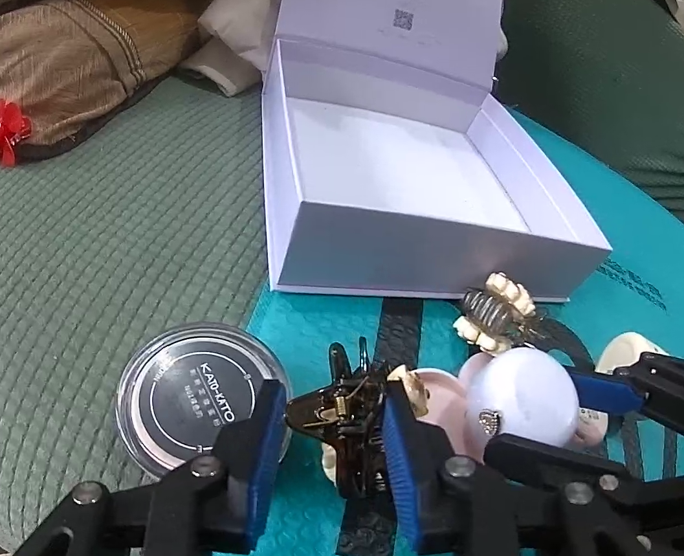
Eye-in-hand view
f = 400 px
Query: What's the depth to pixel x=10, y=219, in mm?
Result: 177 millimeters
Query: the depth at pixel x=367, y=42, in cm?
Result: 30.8 centimeters
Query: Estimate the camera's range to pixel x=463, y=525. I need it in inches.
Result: 2.5 inches
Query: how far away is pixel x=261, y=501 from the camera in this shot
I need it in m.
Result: 0.073 meters
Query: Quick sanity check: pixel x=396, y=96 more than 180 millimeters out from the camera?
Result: yes
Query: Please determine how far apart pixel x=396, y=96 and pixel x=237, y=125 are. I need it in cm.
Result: 15.4 centimeters
